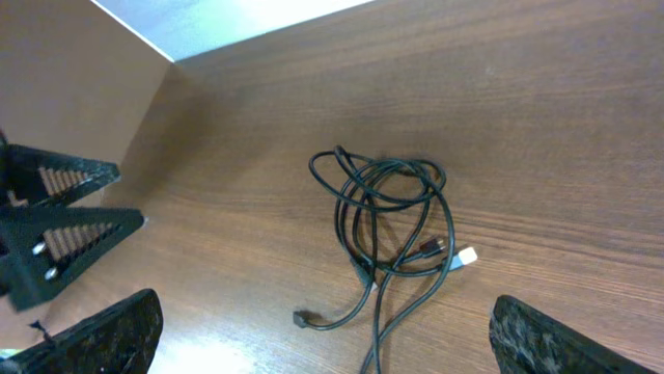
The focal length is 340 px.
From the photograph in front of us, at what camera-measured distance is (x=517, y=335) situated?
0.271 ft

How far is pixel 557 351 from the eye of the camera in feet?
0.23

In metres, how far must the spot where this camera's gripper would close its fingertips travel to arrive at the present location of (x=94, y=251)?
0.22

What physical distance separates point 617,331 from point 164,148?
86.1 cm

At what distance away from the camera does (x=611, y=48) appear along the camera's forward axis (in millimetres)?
356

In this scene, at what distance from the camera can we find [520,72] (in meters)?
0.40

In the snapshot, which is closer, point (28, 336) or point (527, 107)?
point (527, 107)

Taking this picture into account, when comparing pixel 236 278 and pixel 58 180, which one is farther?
pixel 236 278

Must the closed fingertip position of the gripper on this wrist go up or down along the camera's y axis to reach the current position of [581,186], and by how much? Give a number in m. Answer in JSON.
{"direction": "up", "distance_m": 0.035}

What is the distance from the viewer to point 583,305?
11.19 inches

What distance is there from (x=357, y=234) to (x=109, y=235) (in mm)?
272

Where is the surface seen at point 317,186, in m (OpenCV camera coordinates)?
(-0.016, 0.000, 0.499)

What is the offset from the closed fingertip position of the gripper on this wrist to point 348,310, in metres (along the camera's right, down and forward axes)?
(0.023, 0.111, 0.302)

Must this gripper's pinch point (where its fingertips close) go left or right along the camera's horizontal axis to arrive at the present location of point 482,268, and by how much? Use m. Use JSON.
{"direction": "right", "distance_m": 0.155}

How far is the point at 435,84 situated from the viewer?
0.46 metres

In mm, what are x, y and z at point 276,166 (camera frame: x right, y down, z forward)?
(-88, -33, 566)

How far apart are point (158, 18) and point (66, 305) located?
28.16 inches

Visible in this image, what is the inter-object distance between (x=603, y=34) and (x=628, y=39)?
2.4 centimetres

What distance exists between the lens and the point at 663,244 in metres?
0.27

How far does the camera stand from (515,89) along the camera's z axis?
395mm

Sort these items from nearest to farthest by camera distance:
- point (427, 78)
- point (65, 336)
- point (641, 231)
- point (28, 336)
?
point (65, 336) < point (641, 231) < point (427, 78) < point (28, 336)

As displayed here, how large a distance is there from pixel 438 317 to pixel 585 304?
0.13 m

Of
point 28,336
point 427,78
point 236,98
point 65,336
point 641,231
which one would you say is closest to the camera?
point 65,336

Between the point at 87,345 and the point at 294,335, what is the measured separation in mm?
387

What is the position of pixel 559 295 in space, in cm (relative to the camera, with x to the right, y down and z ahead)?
(20.4, 9.6, 29.5)

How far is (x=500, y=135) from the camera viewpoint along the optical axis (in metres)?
0.38

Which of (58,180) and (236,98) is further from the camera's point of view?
(236,98)
